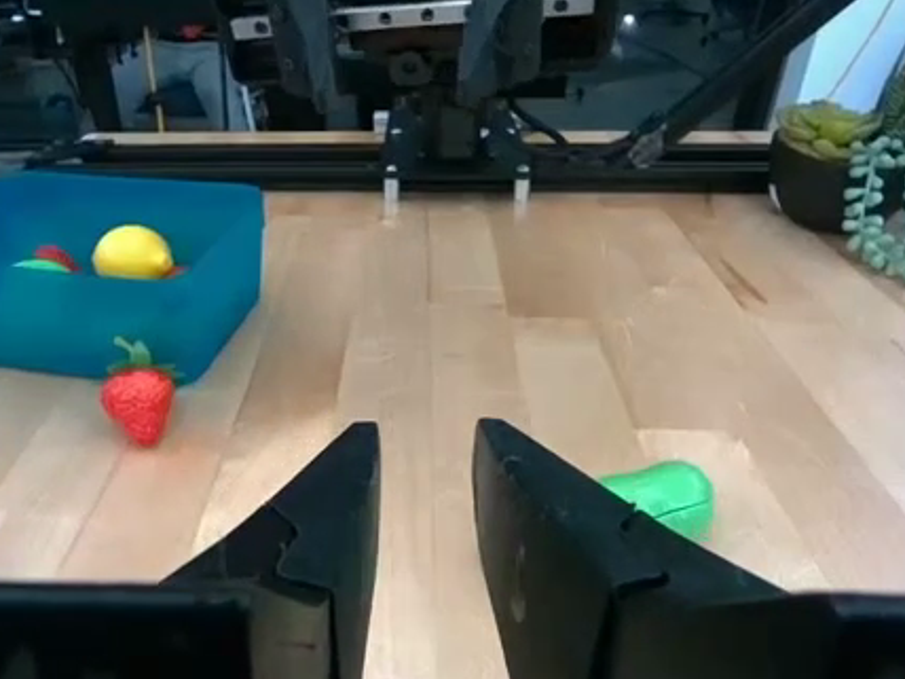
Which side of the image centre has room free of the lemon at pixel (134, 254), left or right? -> right
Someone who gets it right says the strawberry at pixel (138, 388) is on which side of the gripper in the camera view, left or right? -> left
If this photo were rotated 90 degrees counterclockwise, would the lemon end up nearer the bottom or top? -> bottom
